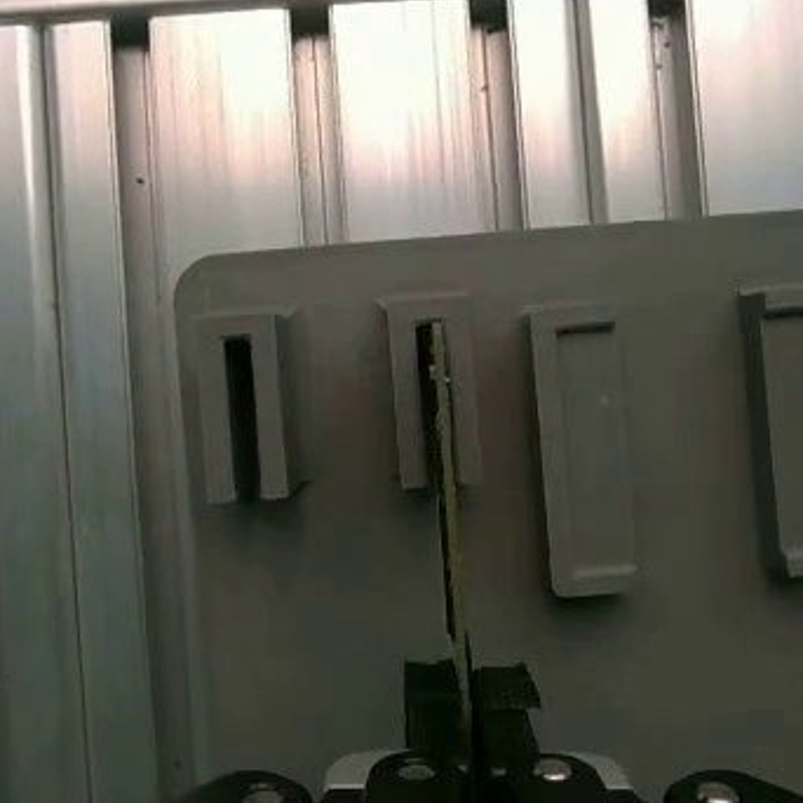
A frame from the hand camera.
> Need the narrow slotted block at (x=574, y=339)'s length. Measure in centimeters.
5.8cm
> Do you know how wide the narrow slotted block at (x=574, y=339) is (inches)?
0.7in
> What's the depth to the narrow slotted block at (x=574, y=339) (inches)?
7.4in
